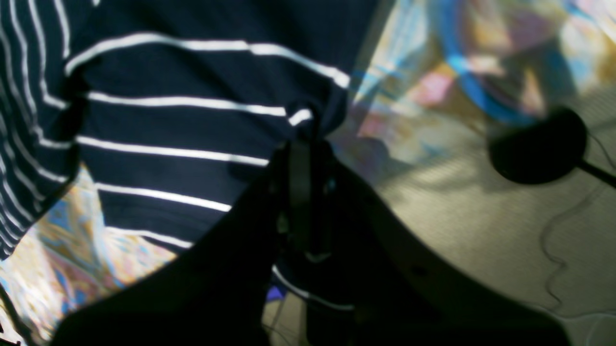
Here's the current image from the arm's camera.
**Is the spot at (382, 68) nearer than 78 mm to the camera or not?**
No.

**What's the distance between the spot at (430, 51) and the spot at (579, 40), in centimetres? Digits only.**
4.4

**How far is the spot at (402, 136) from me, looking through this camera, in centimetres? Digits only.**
11.0

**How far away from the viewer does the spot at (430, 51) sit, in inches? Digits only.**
3.8

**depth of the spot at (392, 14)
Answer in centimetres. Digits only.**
9.7

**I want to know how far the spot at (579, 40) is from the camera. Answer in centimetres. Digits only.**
8.3

